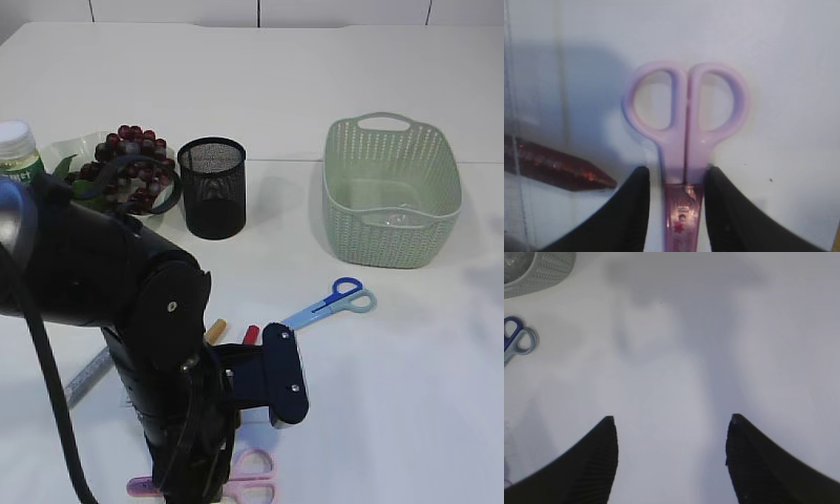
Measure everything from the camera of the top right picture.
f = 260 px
fingertip-to-pink scissors at x=685, y=120 distance (cm): 3.5
